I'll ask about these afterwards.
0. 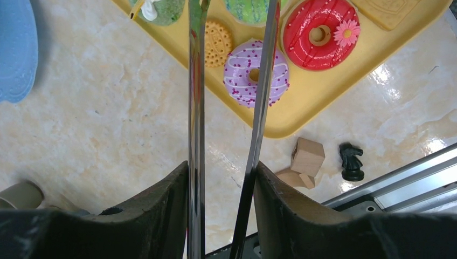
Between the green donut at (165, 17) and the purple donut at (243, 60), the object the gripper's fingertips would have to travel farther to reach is the green donut.
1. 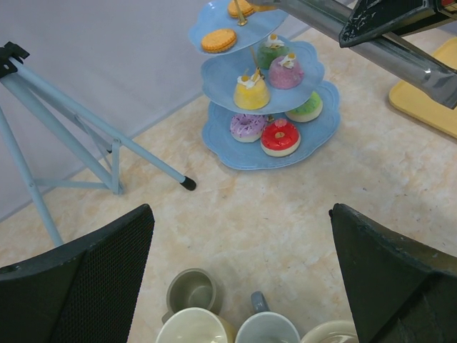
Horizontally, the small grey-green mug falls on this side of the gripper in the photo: left
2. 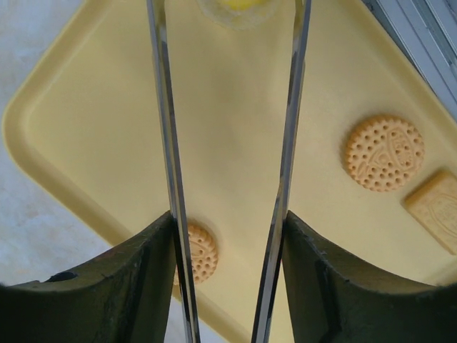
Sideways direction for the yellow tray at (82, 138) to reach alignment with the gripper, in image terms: right.
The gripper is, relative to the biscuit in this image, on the left.
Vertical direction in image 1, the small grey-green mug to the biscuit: up.
